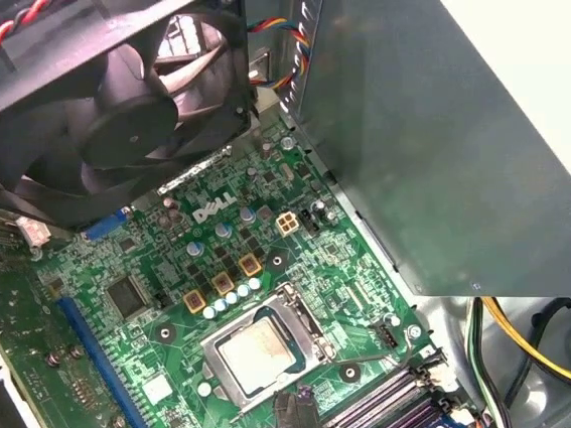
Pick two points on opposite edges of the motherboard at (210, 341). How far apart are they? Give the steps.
True size: about 18.6 cm
Edges: (27, 399), (394, 285)
Size in pixels = sqrt((394 - 27)^2 + (399 - 285)^2) = 384 px
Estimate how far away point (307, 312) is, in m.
0.224
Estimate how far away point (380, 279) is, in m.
0.231
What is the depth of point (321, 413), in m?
0.221
